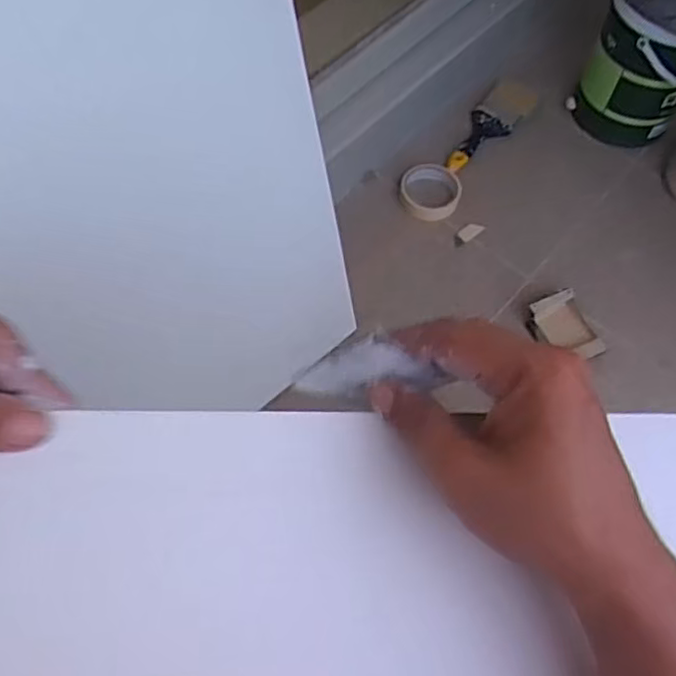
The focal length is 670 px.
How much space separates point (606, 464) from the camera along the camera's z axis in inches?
10.67

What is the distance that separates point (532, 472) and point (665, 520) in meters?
0.269

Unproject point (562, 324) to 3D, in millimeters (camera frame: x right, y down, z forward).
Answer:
(308, -19, 912)

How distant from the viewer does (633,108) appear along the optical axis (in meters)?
1.024

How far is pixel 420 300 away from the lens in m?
0.974

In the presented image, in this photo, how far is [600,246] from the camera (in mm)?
1018

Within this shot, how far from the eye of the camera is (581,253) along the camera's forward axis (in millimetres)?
1020

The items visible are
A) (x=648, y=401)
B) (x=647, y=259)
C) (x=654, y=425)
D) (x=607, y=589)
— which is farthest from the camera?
(x=647, y=259)

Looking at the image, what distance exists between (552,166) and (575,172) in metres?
0.037

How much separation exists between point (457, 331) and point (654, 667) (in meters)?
0.148

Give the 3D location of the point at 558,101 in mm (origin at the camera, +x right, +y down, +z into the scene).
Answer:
(374, -401, 1128)

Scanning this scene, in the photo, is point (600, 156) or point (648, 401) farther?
point (600, 156)

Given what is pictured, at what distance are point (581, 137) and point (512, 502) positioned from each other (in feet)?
3.136

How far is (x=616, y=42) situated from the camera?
99.3cm

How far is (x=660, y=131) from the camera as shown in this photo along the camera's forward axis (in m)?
1.099

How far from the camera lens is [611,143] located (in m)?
1.095

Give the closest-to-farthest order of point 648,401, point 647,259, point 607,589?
point 607,589 < point 648,401 < point 647,259

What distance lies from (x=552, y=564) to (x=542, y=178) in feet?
2.960

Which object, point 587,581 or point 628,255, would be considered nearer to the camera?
point 587,581

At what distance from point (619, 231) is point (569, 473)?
34.27 inches

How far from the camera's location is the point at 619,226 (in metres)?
1.027

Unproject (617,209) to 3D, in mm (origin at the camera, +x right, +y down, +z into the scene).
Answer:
(435, -200, 1036)
